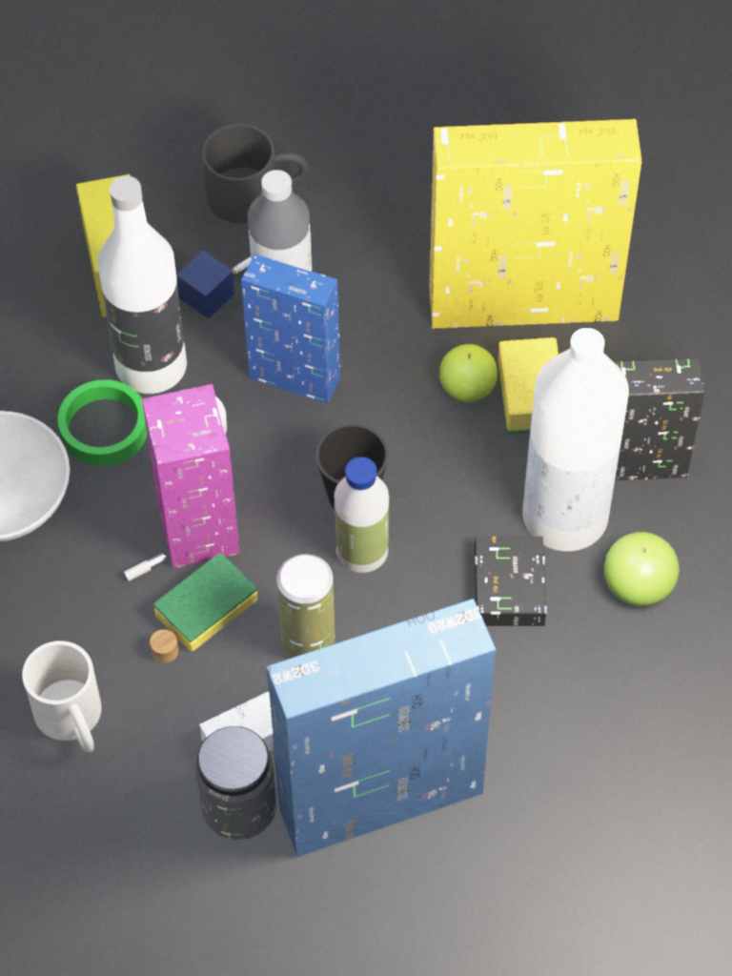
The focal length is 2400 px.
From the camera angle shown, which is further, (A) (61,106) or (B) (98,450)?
(A) (61,106)

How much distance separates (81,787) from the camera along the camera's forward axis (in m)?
2.32

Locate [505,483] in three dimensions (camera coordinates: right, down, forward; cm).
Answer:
(14.5, -0.4, 249.2)

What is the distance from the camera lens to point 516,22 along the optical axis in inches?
110.98

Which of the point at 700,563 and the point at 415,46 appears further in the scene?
the point at 415,46

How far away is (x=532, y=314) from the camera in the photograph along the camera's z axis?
8.461 ft

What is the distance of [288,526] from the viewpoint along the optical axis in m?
2.47

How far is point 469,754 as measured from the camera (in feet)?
7.28

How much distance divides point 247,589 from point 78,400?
297 millimetres

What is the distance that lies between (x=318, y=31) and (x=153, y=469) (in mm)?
693

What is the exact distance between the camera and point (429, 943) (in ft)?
7.33

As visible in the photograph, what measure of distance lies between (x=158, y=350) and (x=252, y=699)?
1.266ft

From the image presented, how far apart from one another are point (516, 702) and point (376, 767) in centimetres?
23.9

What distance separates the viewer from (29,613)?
241.6 cm

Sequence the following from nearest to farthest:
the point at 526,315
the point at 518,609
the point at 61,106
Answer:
the point at 518,609 → the point at 526,315 → the point at 61,106

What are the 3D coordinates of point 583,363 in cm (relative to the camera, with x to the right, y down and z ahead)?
(20.0, -11.4, 221.1)

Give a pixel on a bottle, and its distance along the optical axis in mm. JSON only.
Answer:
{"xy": [140, 296], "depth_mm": 2403}

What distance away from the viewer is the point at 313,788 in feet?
7.08
